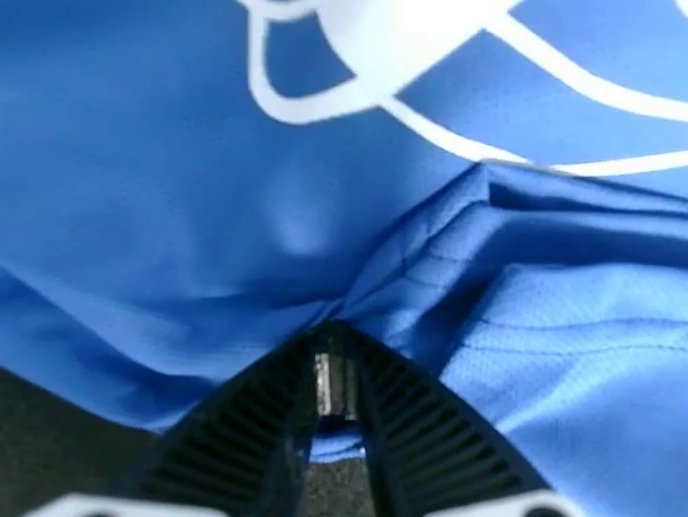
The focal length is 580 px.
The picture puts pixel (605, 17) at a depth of 3.9 in.
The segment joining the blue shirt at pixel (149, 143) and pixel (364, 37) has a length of 1.9 in.
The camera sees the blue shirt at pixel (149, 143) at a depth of 4.6 in.
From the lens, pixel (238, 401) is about 4.0 in away.
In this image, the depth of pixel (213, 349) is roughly 5.4 in.
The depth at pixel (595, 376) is 5.1 in.
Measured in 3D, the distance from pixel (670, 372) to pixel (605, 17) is 3.2 in.
